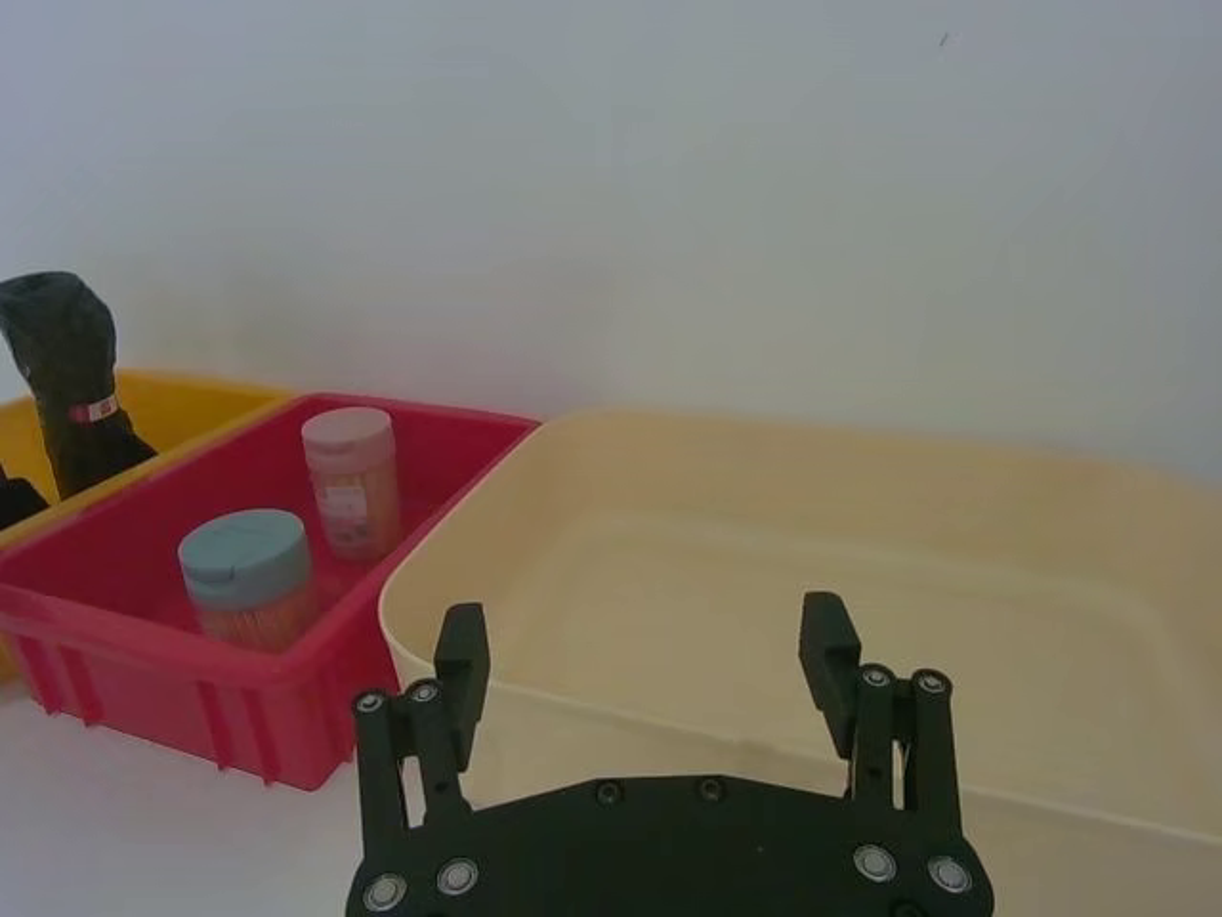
Find the true width of the pink-lidded jar located at column 350, row 440.
[a] 1.8 inches
[b] 1.2 inches
a

Please, the length of the pink-lidded jar located at column 350, row 440?
[a] 0.8 inches
[b] 3.5 inches
[c] 1.7 inches
b

Tell me the distance from the viewpoint to the pink-lidded jar located at column 350, row 440.
[a] 16.3 inches
[b] 25.6 inches
[c] 40.3 inches
a

